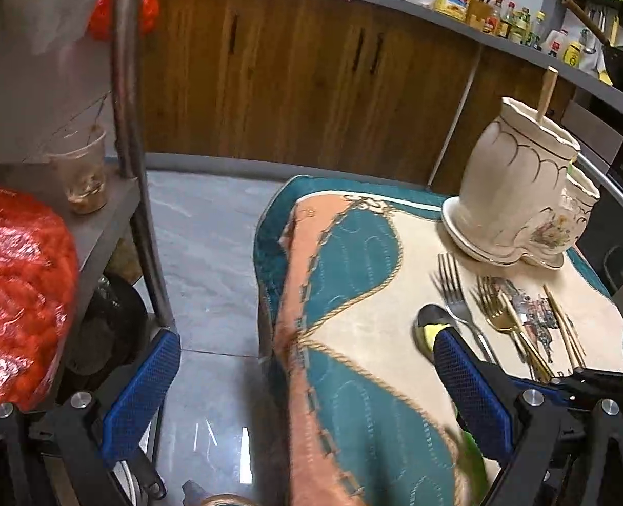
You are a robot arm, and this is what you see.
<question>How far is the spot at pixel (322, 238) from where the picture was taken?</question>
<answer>26.6 centimetres</answer>
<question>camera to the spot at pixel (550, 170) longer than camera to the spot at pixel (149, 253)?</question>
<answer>no</answer>
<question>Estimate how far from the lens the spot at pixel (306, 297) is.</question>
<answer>22.4 centimetres</answer>
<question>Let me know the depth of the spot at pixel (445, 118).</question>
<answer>104.0 centimetres</answer>
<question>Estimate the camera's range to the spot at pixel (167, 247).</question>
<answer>88.2 centimetres</answer>
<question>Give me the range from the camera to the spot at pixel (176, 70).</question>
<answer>85.6 centimetres</answer>
